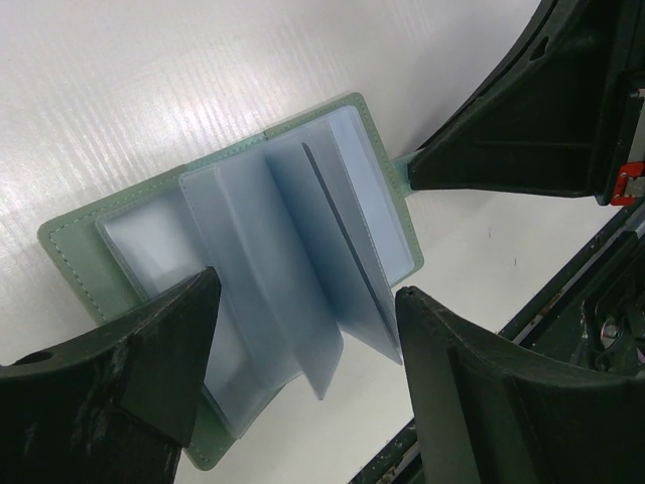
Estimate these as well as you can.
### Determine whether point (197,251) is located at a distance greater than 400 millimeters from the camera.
No.

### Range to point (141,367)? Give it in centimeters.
About 8.8 centimeters.

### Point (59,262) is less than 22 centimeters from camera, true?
Yes.

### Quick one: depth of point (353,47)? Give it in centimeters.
About 20.7 centimeters.

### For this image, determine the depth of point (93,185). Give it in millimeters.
About 151 millimeters.

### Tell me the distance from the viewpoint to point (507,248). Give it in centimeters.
About 27.9 centimeters.

